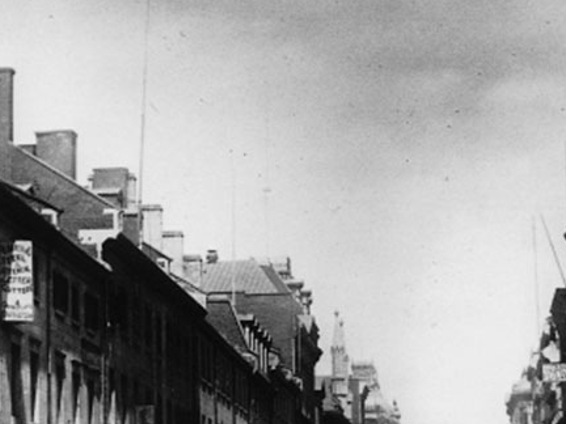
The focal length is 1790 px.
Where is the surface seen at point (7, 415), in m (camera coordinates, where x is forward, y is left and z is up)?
(44.23, 6.79, -5.02)

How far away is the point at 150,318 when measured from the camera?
62.6 metres

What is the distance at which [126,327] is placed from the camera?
192 ft

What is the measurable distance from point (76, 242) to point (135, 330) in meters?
8.97

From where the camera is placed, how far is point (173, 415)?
220ft

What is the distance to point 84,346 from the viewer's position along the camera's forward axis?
52.6 metres

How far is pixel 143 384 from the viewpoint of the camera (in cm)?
6127

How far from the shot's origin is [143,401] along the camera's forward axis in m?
61.4

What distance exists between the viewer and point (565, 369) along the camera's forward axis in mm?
61802

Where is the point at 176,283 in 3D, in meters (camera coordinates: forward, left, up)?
(66.37, 3.94, -2.64)

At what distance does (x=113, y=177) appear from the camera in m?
70.3

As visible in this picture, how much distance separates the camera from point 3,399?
44304mm

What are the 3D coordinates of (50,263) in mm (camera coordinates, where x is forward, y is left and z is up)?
(49037, 6335, -1413)
